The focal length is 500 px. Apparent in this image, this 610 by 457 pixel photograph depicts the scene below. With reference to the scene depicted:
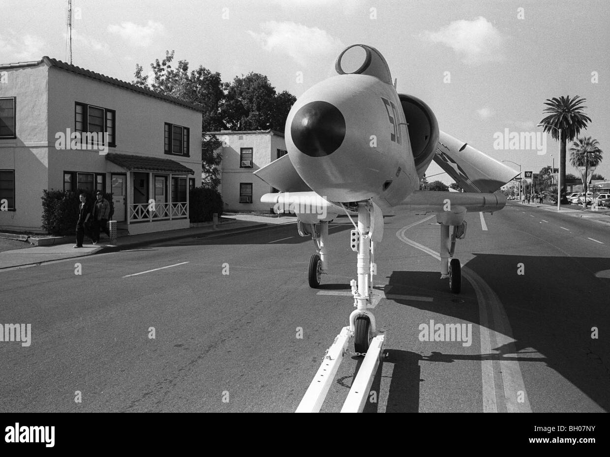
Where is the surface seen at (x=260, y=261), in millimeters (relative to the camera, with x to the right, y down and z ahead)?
(-1217, 902, 13660)

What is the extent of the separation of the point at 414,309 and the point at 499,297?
86.7 inches

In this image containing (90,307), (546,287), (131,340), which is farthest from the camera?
(546,287)

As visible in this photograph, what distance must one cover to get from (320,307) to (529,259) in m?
9.16

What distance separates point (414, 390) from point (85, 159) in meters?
19.3

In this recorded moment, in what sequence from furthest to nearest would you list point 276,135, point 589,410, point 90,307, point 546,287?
point 276,135 > point 546,287 > point 90,307 > point 589,410

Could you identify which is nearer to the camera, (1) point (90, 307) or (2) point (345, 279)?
(1) point (90, 307)

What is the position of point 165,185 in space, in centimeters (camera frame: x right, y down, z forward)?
(-746, -232, 2633)

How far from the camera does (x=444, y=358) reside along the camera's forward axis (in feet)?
18.9

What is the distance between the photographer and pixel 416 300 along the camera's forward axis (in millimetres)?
8896

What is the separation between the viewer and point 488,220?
33.4 meters

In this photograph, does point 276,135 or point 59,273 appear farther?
point 276,135

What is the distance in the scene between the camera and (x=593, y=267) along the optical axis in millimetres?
13391

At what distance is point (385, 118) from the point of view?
4926mm

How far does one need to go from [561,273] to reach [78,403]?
37.6 ft

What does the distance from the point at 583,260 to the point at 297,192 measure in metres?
11.1

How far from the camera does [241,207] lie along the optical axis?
133 feet

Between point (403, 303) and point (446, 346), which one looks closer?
point (446, 346)

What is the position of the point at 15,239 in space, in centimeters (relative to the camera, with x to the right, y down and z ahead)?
(-1036, 38, 1762)

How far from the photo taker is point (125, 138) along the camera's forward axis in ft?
75.2

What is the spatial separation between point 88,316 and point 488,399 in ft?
19.4

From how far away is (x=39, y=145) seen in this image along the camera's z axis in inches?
741

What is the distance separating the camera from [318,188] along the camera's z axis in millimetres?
4830
